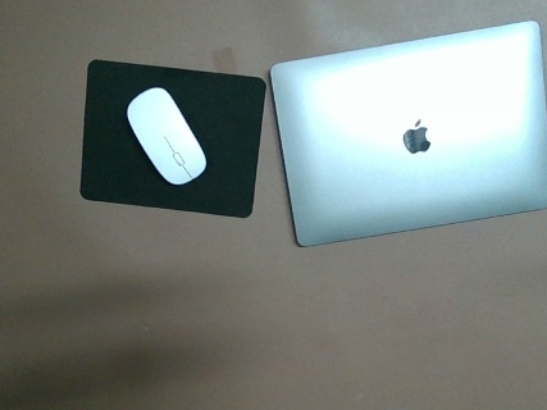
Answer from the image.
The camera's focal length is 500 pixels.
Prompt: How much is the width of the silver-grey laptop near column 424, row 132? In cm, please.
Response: 21.0 centimeters

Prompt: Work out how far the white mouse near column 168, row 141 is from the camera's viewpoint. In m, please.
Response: 0.562 meters

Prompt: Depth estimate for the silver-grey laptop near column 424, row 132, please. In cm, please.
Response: 56.7 centimeters

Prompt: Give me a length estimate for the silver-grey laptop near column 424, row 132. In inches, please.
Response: 11.9 inches

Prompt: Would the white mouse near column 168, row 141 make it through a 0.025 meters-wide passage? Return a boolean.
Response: false

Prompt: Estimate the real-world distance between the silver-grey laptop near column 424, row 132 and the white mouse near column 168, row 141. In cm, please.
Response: 29.2 centimeters

